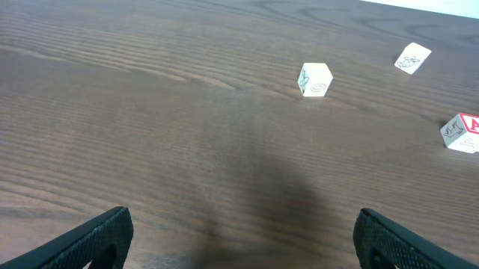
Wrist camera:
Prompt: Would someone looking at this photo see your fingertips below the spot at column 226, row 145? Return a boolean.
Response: true

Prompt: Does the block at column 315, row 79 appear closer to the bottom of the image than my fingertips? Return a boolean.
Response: false

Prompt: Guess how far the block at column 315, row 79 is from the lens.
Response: 29.3 cm

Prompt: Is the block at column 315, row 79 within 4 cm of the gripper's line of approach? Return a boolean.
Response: false

